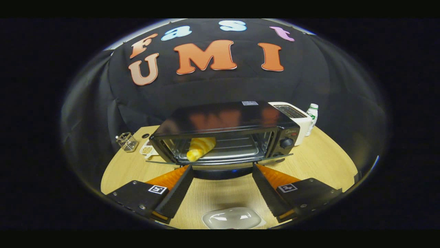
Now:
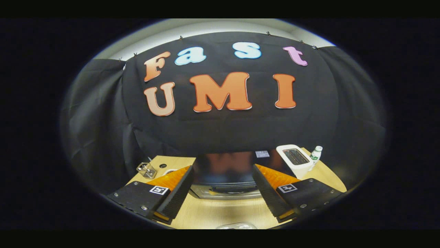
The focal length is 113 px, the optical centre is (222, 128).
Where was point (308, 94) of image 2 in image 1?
[297, 61]
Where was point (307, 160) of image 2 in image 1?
[304, 116]
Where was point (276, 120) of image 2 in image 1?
[264, 82]
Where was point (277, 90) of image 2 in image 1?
[263, 54]
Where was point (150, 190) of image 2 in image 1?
on the gripper
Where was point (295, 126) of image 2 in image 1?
[284, 90]
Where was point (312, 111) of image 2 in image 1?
[302, 77]
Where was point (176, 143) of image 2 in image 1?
[160, 111]
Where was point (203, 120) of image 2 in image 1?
[186, 82]
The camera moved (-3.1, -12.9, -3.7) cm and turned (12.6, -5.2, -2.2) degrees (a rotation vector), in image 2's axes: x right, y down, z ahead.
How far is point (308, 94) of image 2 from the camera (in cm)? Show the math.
Same point in image 1: (297, 61)
Lens distortion: too large to triangulate
Depth: about 65.0 cm
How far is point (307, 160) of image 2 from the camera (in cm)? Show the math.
Same point in image 1: (304, 116)
Lens distortion: too large to triangulate
Depth: about 39.8 cm
